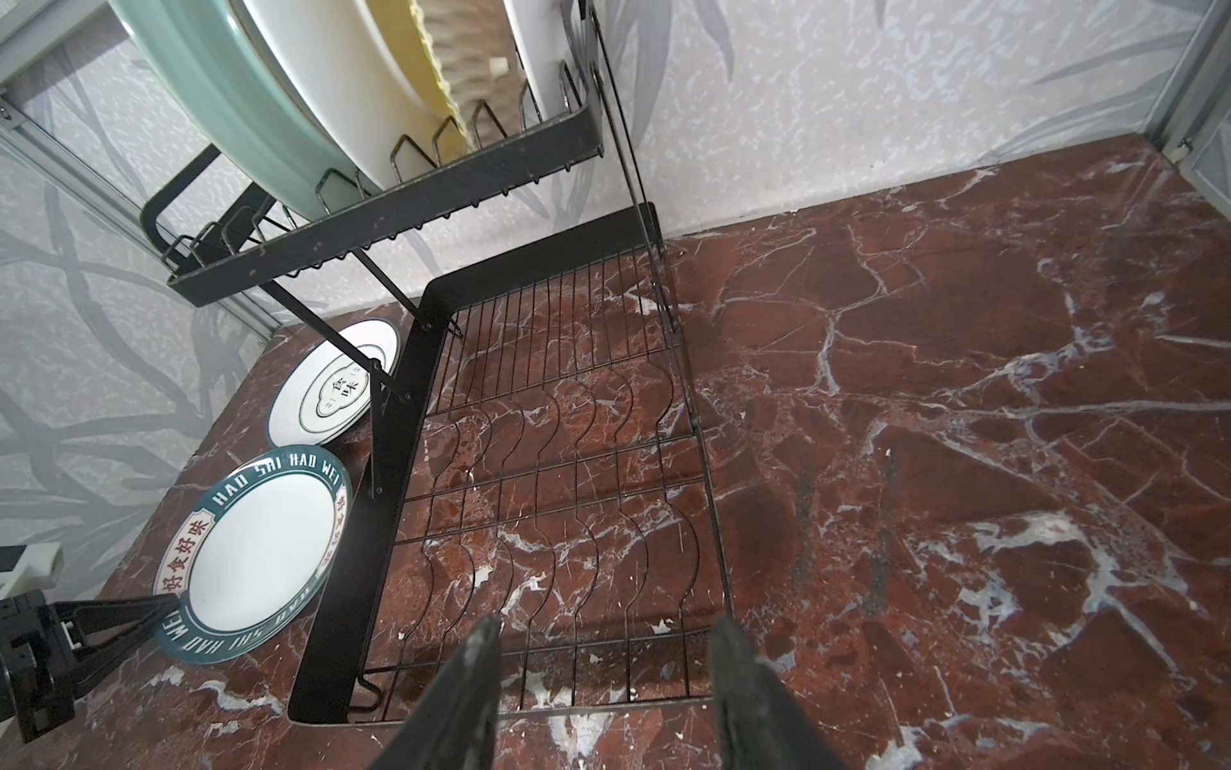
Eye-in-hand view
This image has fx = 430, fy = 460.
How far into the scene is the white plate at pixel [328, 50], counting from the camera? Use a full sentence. The camera sees the white plate at pixel [328, 50] at a depth of 0.188 m.
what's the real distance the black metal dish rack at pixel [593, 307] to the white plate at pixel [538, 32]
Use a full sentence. The distance of the black metal dish rack at pixel [593, 307] from the white plate at pixel [538, 32] is about 0.313 m.
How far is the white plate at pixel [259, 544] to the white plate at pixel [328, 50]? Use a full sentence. The distance from the white plate at pixel [259, 544] to the white plate at pixel [328, 50] is 0.477 m.
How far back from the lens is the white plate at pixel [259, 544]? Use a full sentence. The photo places the white plate at pixel [259, 544] at a depth of 0.467 m.
